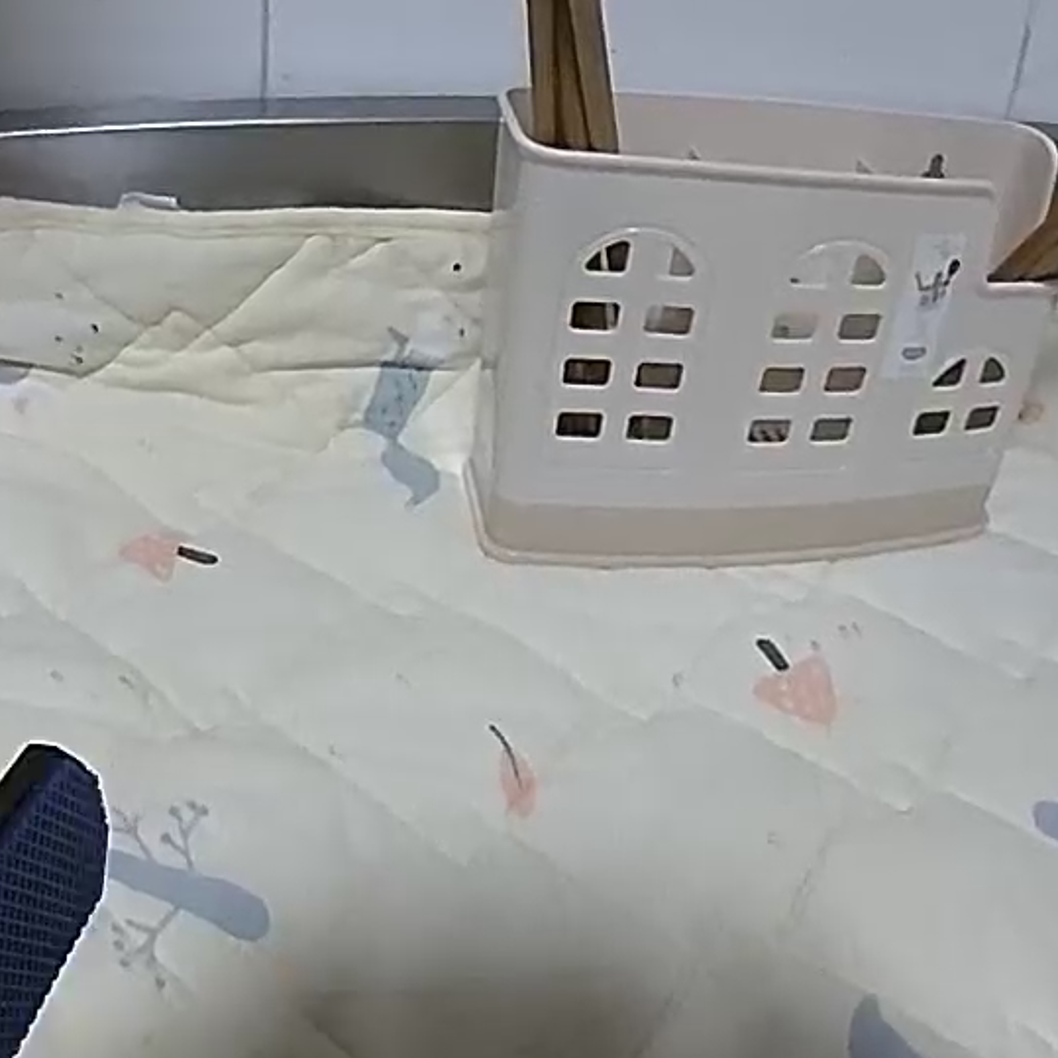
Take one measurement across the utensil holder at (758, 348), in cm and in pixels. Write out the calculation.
True size ≈ 15.5 cm
Edges: (750, 560), (784, 105)
Apparent size = √((784 − 750)² + (560 − 105)²) = 456 px
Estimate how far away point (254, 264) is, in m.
0.41
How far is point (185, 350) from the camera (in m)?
0.42
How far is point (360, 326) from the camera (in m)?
0.44
